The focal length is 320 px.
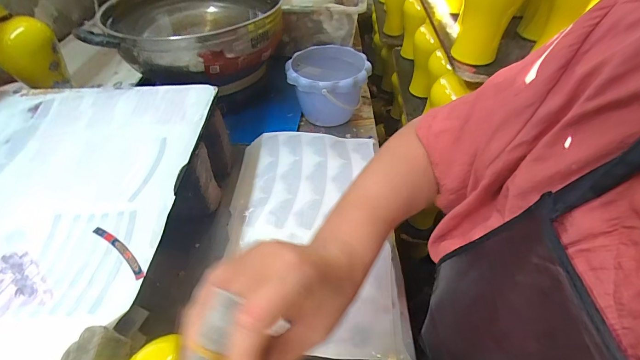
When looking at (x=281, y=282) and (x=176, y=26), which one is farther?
(x=176, y=26)

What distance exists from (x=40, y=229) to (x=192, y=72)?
326 millimetres

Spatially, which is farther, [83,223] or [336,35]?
[336,35]

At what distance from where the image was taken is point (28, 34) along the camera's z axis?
53.4cm

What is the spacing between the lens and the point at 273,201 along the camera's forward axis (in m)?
0.52

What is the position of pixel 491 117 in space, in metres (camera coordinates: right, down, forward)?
(0.136, -0.049, 0.253)

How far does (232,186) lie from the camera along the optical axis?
56.8 centimetres

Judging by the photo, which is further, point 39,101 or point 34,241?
point 39,101

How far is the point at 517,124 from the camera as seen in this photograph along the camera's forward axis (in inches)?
9.15

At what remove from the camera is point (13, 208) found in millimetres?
355

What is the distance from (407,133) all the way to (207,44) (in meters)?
0.36

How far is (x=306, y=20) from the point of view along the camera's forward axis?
0.81 m

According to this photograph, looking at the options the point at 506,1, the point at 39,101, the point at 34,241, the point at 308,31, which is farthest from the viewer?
the point at 308,31

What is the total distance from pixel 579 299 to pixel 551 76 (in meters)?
0.14

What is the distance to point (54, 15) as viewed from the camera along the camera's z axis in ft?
3.29

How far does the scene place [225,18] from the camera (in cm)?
68.4

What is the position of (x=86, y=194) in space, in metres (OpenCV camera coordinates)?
(-0.269, 0.016, 0.368)

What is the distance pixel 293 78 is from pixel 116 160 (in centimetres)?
32.5

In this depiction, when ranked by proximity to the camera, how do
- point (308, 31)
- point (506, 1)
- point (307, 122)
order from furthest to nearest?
point (308, 31) → point (307, 122) → point (506, 1)

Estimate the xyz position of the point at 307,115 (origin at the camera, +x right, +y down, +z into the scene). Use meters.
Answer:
(-0.026, -0.136, 0.674)

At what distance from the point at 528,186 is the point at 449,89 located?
1.335ft

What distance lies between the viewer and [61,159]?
0.40 meters
